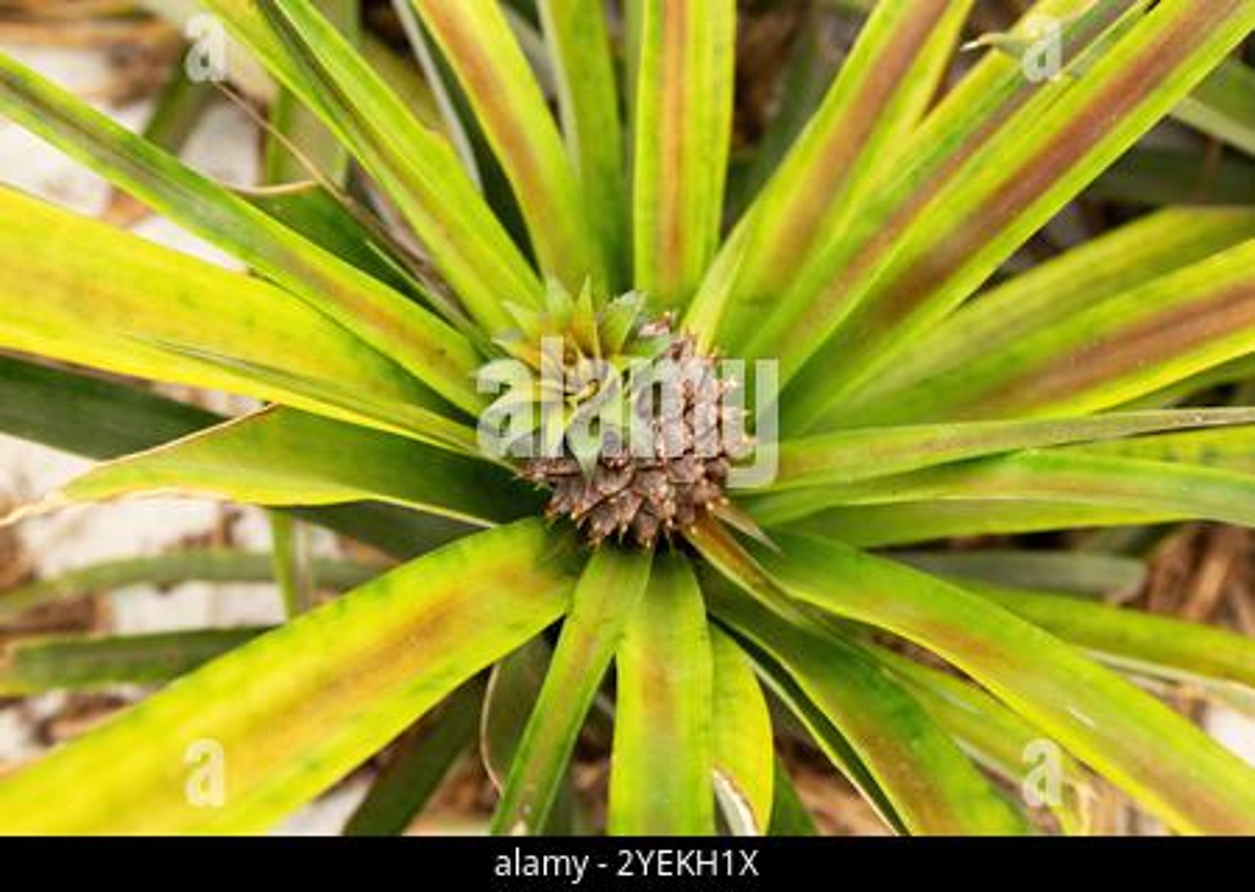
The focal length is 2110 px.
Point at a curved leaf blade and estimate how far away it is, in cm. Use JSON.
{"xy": [308, 472], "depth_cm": 99.5}
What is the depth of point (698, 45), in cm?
108.3
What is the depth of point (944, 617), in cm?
100.3
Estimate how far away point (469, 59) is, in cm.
109.3
